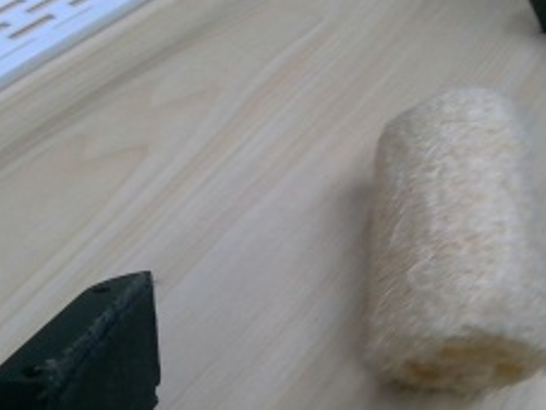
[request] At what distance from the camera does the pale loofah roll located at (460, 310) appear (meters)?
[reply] approx. 0.118 meters
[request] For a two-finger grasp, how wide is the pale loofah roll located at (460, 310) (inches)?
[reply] approx. 1.7 inches
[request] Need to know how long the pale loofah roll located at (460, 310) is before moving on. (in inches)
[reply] approx. 3.4 inches
